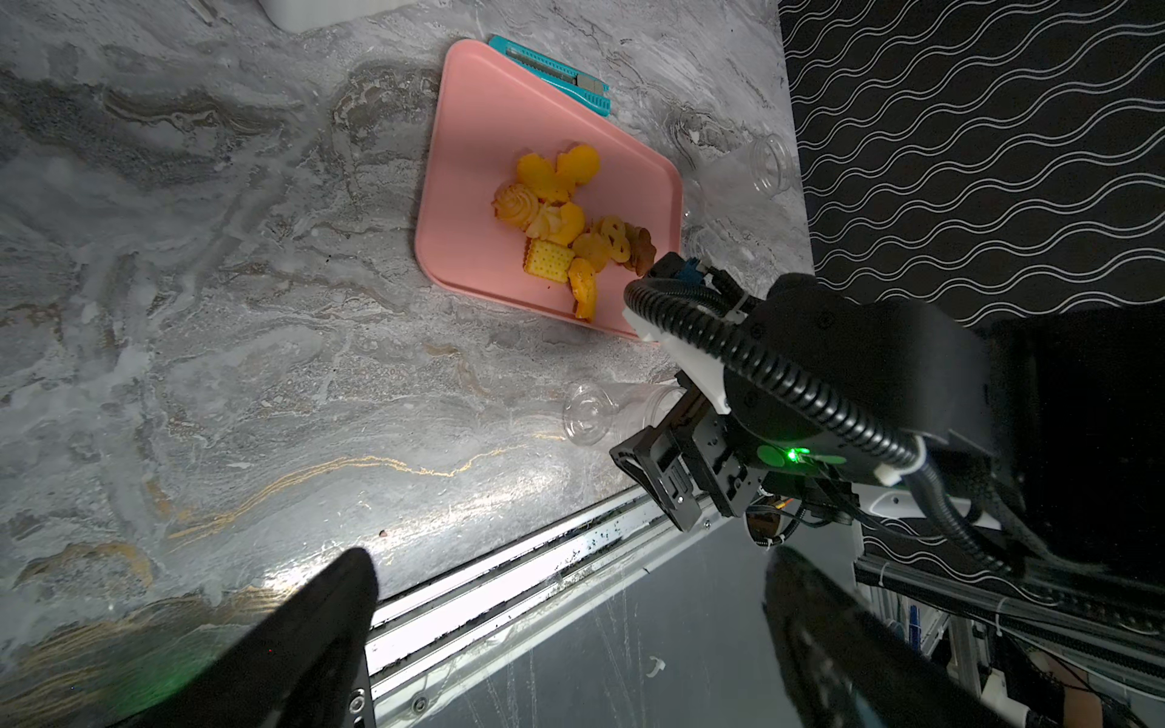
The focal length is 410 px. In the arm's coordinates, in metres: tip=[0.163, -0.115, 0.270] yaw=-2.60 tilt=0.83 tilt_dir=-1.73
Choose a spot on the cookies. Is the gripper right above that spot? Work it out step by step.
Cookies: pixel (561, 221)
Where the gripper would land: (374, 456)
Gap right in the image ≈ 0.148 m
Gap up in the image ≈ 0.198 m
Image right, in the arm's axes = (cos(yaw), sin(yaw)) = (cos(-2.60), sin(-2.60)) = (-0.857, -0.516)
Image up, in the arm's axes = (-sin(yaw), cos(yaw)) = (0.516, -0.857)
Move = gap right × image right + gap up × image up = 0.148 × (-0.857, -0.516) + 0.198 × (0.516, -0.857) = (-0.025, -0.246) m
Goal = tip + move = (0.163, -0.115) + (-0.025, -0.246) = (0.138, -0.361) m
Distance to move = √((-0.025)² + (-0.246)²) = 0.247 m
Lined up (within 0.02 m)? 0.247 ≥ 0.02, so no
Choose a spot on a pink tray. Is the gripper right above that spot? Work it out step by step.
Pink tray: pixel (479, 125)
Where the gripper would land: (374, 456)
Gap right in the image ≈ 0.071 m
Gap up in the image ≈ 0.272 m
Image right, in the arm's axes = (cos(yaw), sin(yaw)) = (cos(-2.60), sin(-2.60)) = (-0.857, -0.516)
Image up, in the arm's axes = (-sin(yaw), cos(yaw)) = (0.516, -0.857)
Move = gap right × image right + gap up × image up = 0.071 × (-0.857, -0.516) + 0.272 × (0.516, -0.857) = (0.080, -0.270) m
Goal = tip + move = (0.163, -0.115) + (0.080, -0.270) = (0.243, -0.385) m
Distance to move = √(0.080² + (-0.270)²) = 0.282 m
Lined up (within 0.02 m)? 0.282 ≥ 0.02, so no
